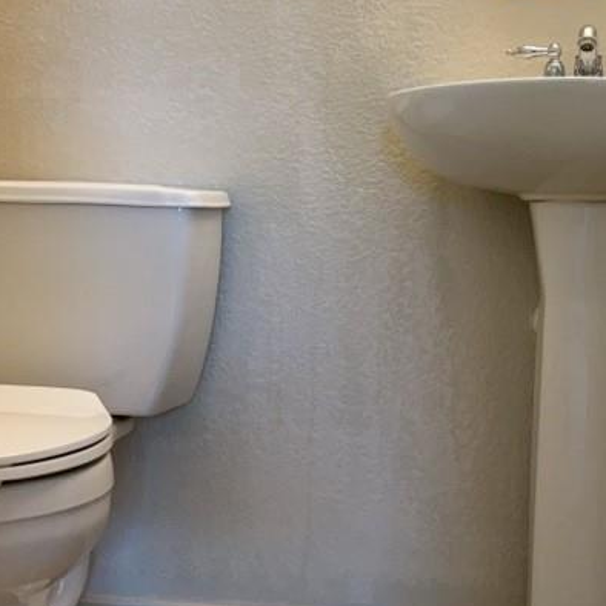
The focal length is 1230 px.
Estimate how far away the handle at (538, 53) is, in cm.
185.3
